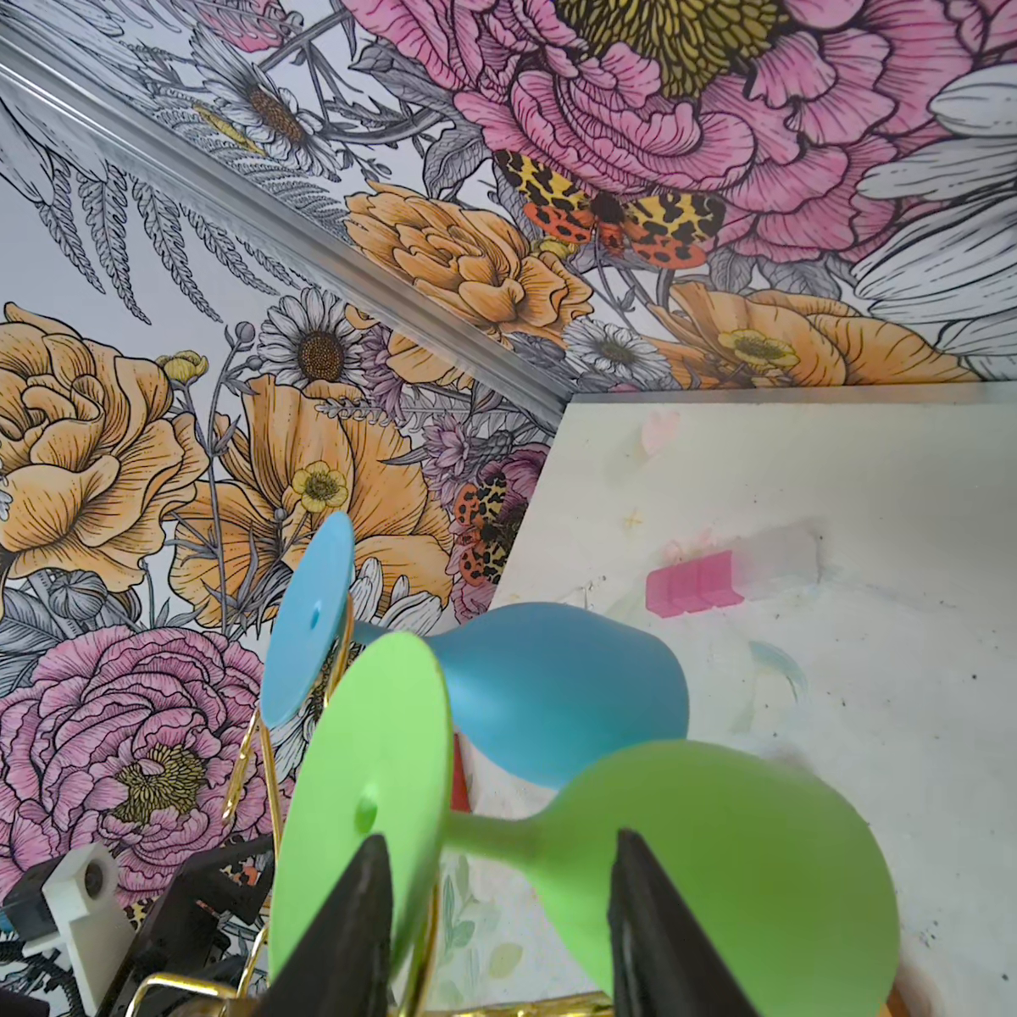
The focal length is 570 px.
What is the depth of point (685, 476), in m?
0.54
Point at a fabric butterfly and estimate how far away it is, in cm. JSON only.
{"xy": [659, 224], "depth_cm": 38.1}
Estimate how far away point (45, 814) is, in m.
0.62
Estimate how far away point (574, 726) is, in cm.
24.4
